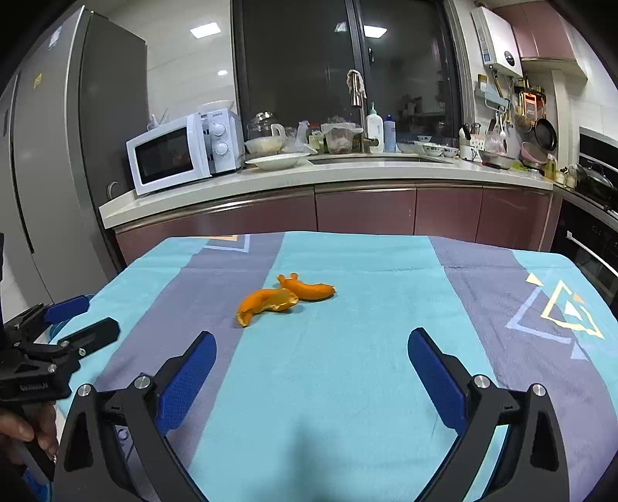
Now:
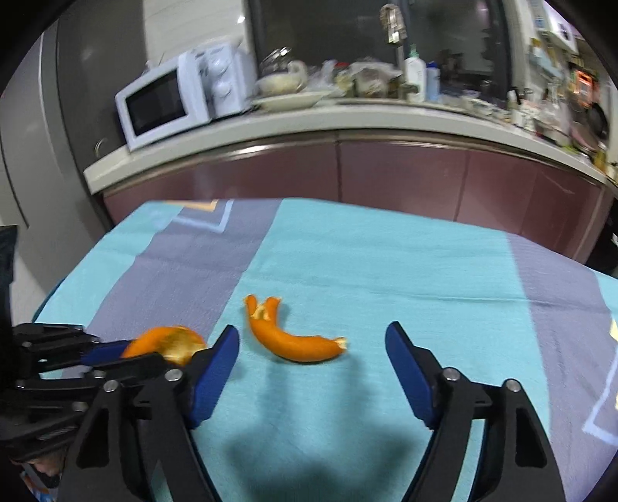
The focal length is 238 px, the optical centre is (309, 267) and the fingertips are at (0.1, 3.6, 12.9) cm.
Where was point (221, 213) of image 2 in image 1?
[243, 241]
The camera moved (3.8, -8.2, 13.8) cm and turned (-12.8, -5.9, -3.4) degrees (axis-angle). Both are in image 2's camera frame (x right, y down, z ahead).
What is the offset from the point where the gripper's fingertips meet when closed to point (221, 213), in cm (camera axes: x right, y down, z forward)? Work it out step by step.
Same point in image 1: (243, 241)
Lens distortion: too large to triangulate
Depth by eye ~ 28.6 cm
Right of the camera ~ -11.4 cm
Down from the camera ~ -7.0 cm
From the fingertips = (right, down, depth) - fingertips = (-11.4, -7.0, 28.6) - (0.1, 3.6, 12.9) = (-11.5, -10.6, 15.7) cm
Is that point where the fingertips would close? no
